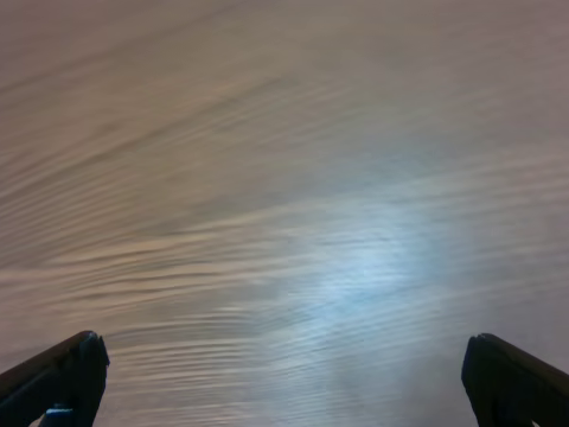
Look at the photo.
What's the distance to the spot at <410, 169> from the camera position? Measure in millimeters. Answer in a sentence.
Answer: Along the camera's viewing axis, the spot at <410, 169> is 277 millimeters out.
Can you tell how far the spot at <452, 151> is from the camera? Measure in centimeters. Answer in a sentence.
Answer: From where the picture was taken, the spot at <452, 151> is about 27.3 centimeters away.
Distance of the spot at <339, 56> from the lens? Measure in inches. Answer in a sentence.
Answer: From the lens, the spot at <339, 56> is about 12.6 inches away.
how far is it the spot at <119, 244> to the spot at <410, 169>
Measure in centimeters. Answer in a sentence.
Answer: Taking depth into account, the spot at <119, 244> and the spot at <410, 169> are 24.3 centimeters apart.
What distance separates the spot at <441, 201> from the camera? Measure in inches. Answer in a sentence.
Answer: The spot at <441, 201> has a depth from the camera of 10.4 inches.
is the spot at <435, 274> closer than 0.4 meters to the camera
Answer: yes
